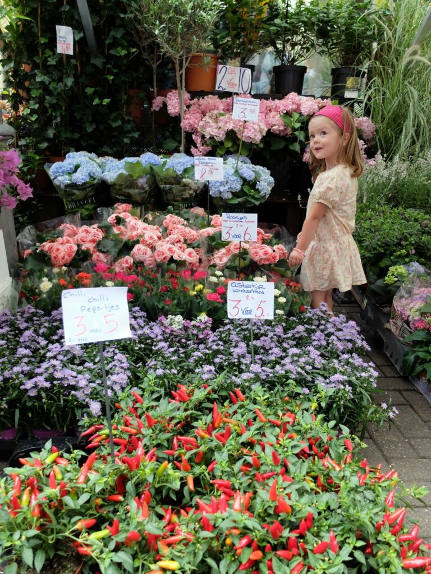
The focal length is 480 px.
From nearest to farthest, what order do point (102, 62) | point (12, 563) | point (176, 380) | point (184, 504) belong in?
point (12, 563)
point (184, 504)
point (176, 380)
point (102, 62)

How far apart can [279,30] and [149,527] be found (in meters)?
4.57

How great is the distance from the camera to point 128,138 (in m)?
4.41

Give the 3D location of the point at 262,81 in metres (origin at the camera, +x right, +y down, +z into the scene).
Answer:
(0.52, -2.27, 5.24)

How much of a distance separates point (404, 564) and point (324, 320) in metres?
1.42

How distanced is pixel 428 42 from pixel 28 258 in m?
4.33

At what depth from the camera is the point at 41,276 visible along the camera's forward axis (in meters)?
2.65

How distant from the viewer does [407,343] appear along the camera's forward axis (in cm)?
291

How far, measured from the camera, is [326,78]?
17.8 feet

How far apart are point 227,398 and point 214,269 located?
3.57ft

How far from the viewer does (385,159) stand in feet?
15.4

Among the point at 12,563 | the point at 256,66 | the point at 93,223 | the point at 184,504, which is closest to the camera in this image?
the point at 12,563

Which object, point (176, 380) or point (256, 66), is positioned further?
point (256, 66)

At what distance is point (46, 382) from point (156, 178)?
206cm

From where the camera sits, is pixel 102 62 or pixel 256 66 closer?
pixel 102 62

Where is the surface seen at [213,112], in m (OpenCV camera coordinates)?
(-0.02, -1.52, 4.12)

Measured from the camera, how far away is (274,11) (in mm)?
4598

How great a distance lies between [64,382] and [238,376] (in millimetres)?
692

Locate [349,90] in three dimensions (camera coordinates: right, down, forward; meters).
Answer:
(1.33, -1.95, 4.70)

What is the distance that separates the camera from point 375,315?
3.39m

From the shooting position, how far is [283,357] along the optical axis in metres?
2.14

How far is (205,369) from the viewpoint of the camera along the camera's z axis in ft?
6.23

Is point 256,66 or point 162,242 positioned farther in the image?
point 256,66
